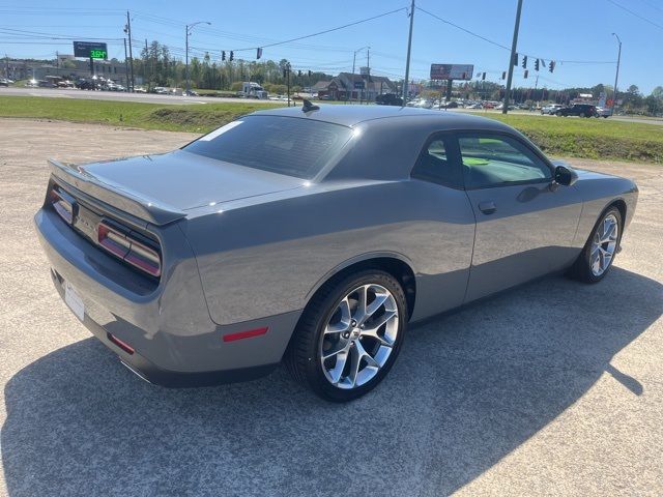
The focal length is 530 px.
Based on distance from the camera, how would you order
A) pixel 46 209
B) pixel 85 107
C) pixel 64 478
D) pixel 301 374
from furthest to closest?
pixel 85 107 → pixel 46 209 → pixel 301 374 → pixel 64 478

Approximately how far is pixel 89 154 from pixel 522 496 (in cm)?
1165

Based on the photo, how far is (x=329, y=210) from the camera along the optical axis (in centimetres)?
255

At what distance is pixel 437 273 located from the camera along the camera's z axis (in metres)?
3.14

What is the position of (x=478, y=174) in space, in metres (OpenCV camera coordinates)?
(0.98, -0.49, 3.54)

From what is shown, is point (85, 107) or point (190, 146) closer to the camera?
point (190, 146)

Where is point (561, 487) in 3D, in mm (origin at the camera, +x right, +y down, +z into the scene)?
(1002, 1038, 2309)

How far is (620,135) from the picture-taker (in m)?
19.3

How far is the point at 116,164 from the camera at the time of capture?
313 centimetres

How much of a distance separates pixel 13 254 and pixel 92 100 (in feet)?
118

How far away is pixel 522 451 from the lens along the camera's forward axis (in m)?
2.53

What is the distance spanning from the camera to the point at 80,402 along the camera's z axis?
8.93 feet

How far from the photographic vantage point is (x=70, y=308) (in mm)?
2811

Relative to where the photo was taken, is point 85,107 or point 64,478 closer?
point 64,478

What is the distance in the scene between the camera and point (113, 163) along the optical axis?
10.4 ft

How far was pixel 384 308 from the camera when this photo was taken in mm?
2953

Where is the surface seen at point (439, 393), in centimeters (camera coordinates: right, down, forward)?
(61, 82, 298)

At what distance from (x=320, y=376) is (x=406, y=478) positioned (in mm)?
632

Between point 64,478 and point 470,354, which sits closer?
point 64,478

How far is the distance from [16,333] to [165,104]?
118 feet

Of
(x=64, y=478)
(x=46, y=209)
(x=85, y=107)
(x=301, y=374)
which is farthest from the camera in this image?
(x=85, y=107)

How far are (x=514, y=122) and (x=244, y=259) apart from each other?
21263mm

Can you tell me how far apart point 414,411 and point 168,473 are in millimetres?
1262
